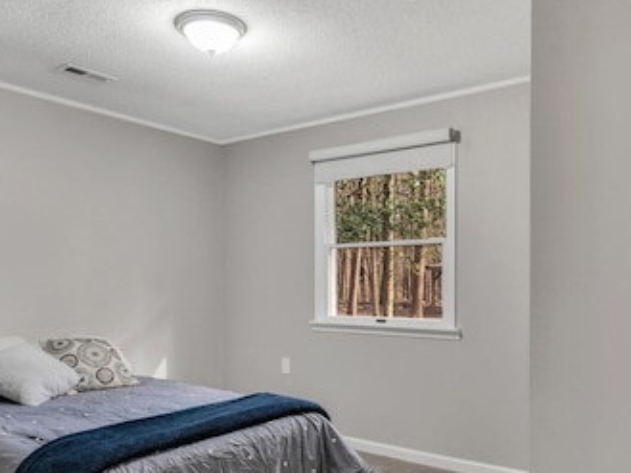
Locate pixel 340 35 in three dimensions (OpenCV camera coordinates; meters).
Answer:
(0.13, -1.01, 2.99)

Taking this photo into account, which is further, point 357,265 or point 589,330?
point 357,265

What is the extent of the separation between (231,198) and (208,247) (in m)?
0.49

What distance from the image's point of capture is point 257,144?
16.2 feet

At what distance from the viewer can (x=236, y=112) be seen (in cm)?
433

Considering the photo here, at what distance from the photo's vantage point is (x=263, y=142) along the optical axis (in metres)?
4.91

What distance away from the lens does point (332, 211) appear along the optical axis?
4.52m

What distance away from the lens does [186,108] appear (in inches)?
168

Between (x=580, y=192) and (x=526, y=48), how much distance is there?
2.30m

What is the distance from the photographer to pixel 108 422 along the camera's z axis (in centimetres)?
270

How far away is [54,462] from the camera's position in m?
2.13

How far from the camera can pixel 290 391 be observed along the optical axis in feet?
15.0

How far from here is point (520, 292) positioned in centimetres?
348

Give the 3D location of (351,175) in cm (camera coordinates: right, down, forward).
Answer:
(28, -45, 431)

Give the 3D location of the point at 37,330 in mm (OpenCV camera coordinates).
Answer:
(-1815, 625, 3828)

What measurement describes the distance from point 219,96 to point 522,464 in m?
3.08

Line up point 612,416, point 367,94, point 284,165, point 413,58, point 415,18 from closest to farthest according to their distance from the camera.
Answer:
point 612,416 → point 415,18 → point 413,58 → point 367,94 → point 284,165

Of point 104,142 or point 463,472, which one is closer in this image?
point 463,472

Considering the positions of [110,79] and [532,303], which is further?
[110,79]

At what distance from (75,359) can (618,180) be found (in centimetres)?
338

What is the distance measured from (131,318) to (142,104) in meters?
1.56

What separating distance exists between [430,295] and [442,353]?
414mm

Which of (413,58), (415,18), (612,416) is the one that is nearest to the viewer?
(612,416)
